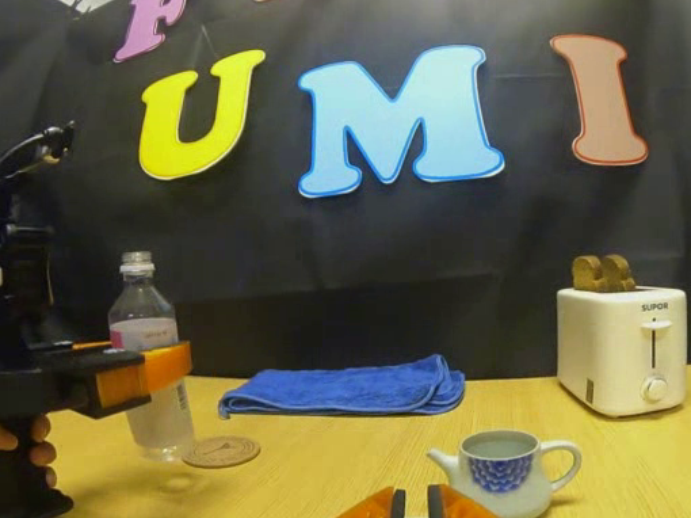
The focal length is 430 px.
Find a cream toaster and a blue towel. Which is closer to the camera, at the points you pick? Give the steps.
Cream toaster: at (622, 328), depth ≈ 43.0 cm
Blue towel: at (400, 389), depth ≈ 57.5 cm
Depths: 43.0 < 57.5
Closer: cream toaster
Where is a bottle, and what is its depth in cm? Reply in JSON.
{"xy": [141, 315], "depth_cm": 30.4}
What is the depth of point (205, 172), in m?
0.726
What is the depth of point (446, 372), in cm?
66.0
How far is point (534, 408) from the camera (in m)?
0.523
